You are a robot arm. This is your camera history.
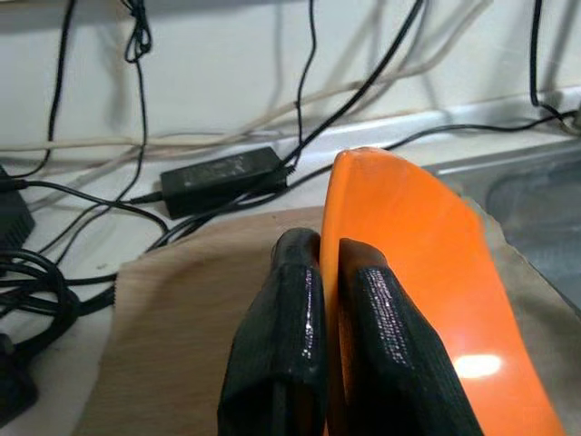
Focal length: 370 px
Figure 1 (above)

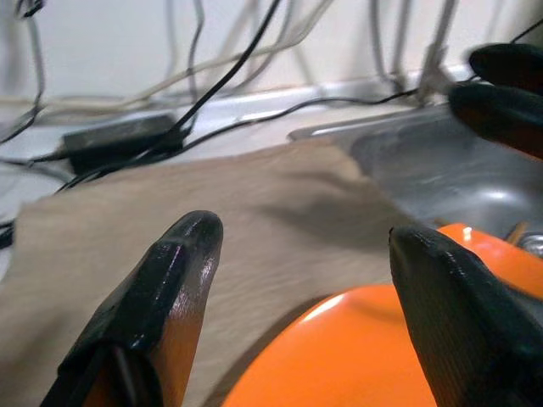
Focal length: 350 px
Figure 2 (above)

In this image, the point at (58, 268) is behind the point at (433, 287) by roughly 19.9 centimetres.
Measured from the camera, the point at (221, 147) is 44.7 centimetres away.
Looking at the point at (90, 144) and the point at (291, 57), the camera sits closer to the point at (90, 144).
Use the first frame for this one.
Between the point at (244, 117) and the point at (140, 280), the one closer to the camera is the point at (140, 280).
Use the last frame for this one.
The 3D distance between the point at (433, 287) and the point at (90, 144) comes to 40.7 centimetres.
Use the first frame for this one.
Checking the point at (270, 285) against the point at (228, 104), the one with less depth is the point at (270, 285).
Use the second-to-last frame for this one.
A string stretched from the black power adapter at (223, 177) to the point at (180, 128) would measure 8.0 centimetres.
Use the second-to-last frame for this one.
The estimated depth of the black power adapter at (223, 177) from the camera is 39.7 centimetres.
